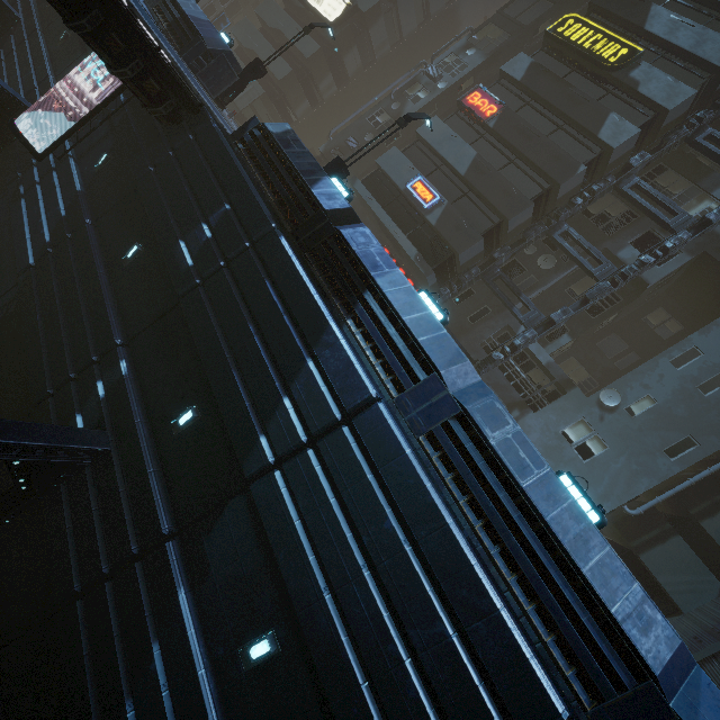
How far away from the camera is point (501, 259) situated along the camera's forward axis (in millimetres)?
19031

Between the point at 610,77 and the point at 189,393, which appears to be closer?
the point at 189,393

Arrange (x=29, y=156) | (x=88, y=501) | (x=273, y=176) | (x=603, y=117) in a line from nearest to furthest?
(x=88, y=501), (x=273, y=176), (x=29, y=156), (x=603, y=117)

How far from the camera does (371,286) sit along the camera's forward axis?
9375 millimetres

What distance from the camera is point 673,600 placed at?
1575 centimetres

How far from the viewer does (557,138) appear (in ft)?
63.6

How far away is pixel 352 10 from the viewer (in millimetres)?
30422

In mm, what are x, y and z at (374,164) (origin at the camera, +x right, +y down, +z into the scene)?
(1031, -14317, 26406)

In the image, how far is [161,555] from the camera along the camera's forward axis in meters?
8.38

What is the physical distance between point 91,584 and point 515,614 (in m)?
9.77

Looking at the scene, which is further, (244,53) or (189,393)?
(244,53)

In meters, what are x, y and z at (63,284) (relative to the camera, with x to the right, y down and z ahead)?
(-10.48, -2.68, 12.73)

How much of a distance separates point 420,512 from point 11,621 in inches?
445

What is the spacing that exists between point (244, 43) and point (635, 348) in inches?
1681

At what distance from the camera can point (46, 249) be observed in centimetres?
1373

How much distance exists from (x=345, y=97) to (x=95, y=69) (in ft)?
80.4

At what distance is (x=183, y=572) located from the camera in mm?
8320

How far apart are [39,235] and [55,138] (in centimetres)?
548

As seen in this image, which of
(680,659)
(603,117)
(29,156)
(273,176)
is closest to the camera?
(680,659)

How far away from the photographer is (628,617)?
19.8ft

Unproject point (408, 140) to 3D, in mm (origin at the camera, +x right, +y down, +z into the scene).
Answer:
(3541, -15913, 26047)

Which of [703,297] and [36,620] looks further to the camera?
[703,297]

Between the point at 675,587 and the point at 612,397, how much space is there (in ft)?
27.9
